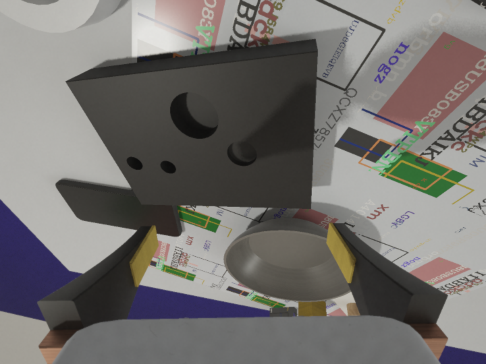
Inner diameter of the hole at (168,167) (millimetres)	14
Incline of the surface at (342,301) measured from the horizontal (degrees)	0
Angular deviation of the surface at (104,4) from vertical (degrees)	0
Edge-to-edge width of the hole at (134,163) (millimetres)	14
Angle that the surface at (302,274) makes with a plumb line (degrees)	41
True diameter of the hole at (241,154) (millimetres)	22
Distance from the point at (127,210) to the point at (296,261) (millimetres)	219
